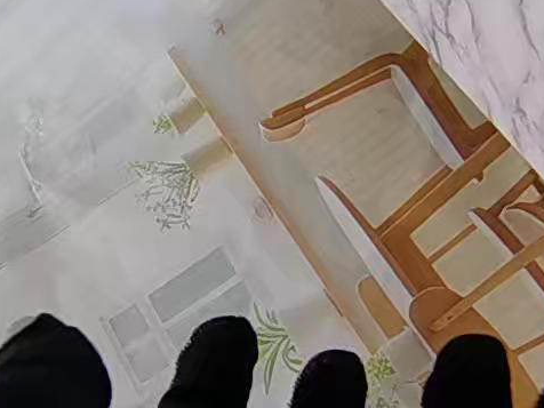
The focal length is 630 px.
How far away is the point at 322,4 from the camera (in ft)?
2.242

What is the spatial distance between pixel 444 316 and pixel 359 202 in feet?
0.456

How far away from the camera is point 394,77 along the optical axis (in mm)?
651

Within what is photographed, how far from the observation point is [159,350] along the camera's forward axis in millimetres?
625

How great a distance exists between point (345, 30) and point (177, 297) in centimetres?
32.7

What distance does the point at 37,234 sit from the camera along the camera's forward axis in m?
0.692

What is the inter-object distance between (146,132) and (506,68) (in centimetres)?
41.9

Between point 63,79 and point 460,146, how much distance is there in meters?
0.450

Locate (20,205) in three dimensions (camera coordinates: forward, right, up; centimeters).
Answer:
(70.8, -28.9, -0.2)

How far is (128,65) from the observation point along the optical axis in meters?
0.730

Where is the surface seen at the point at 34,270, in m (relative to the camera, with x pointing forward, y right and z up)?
(0.678, -0.263, -0.074)

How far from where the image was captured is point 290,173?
0.664 m

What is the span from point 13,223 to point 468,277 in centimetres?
49.3

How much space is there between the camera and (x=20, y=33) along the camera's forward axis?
2.480 feet

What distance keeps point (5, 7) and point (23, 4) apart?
0.025m

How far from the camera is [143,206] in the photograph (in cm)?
68.5

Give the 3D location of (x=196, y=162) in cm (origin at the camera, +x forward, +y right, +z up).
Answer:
(69.1, -8.4, 4.3)

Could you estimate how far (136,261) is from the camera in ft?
2.179
